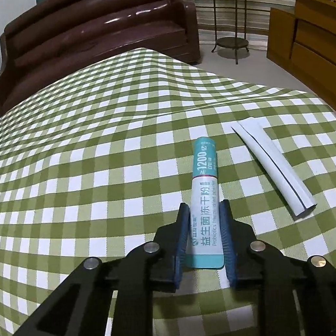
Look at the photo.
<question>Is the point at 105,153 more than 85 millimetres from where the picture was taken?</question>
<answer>Yep</answer>
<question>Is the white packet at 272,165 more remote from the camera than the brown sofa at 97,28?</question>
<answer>Nope</answer>
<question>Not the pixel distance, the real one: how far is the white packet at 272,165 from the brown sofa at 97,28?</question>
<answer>Roughly 1901 millimetres</answer>
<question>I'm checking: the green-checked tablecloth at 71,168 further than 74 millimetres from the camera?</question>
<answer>Yep</answer>
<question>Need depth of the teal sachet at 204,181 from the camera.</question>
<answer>Roughly 129 millimetres</answer>
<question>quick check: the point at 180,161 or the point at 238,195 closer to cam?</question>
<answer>The point at 238,195</answer>
